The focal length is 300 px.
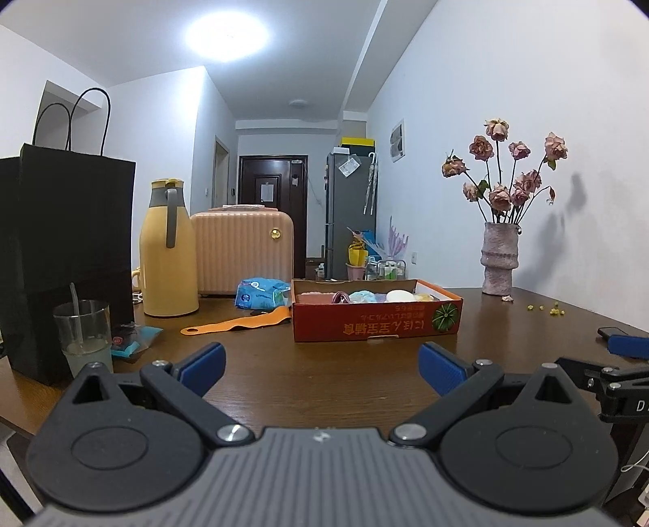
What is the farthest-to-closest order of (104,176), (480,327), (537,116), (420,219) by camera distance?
(420,219) → (537,116) → (480,327) → (104,176)

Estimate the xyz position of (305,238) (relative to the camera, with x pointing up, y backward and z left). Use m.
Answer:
(0.537, -5.076, 0.304)

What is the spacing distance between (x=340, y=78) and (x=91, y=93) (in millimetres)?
2977

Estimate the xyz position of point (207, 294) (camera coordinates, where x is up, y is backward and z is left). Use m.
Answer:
(-0.065, -0.806, 0.327)

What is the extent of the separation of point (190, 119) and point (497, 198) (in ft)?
9.798

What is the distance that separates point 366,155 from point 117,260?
3280 mm

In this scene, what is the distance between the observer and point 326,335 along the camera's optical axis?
523mm

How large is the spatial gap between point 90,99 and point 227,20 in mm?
1900

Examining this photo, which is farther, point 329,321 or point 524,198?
point 524,198

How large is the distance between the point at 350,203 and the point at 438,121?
5.662 feet

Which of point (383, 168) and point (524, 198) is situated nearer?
point (524, 198)

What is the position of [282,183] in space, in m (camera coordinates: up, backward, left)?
(1.469, -4.920, 0.692)

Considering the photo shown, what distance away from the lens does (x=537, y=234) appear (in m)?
0.919

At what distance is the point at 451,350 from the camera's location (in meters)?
0.481

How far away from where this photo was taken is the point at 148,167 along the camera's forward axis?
2.639 metres

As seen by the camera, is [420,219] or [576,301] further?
[420,219]

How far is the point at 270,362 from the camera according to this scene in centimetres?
43.8

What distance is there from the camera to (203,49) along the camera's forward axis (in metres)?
2.228

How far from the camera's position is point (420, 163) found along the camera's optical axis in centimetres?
206.3

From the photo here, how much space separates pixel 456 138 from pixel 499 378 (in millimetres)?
1761

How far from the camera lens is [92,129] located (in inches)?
97.42

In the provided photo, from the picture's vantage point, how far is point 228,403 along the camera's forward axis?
31.8cm

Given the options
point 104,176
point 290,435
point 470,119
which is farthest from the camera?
point 470,119
